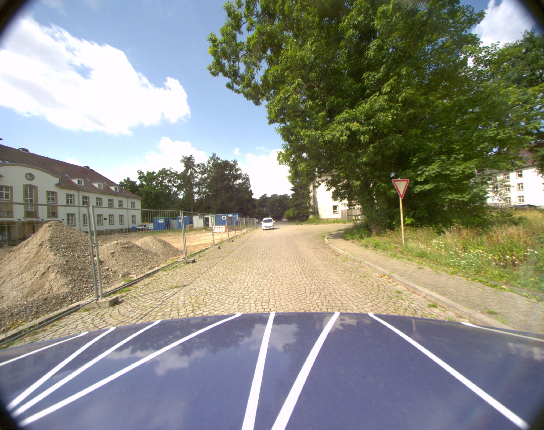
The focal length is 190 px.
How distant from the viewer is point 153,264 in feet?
25.5

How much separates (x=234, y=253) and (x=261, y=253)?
5.13 ft

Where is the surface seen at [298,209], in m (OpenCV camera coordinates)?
(6.36, -1.99, 48.08)

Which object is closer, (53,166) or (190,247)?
(190,247)

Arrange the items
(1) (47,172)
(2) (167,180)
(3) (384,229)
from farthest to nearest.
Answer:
(2) (167,180) > (1) (47,172) > (3) (384,229)

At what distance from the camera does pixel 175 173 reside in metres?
72.0

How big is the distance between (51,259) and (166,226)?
129ft

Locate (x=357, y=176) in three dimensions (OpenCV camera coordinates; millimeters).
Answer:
(4431, -2164, 10082)

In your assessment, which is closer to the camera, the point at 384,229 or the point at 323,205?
the point at 384,229

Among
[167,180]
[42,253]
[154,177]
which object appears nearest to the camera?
[42,253]

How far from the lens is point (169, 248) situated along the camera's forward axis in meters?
11.7

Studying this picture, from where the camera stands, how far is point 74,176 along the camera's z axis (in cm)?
4079

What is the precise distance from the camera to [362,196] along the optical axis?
1027 cm

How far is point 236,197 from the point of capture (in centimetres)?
6730

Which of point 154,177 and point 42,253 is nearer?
point 42,253

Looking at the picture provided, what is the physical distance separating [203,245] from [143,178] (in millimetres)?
76377

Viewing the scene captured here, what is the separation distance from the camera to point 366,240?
9890mm

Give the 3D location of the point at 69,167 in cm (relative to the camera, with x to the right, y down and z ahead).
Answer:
(-4541, -1107, 4263)

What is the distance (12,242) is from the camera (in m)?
26.6

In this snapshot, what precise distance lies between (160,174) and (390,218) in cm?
8180

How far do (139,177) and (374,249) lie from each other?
89.0 meters

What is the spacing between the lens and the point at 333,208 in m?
48.2

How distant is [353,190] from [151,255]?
35.0ft
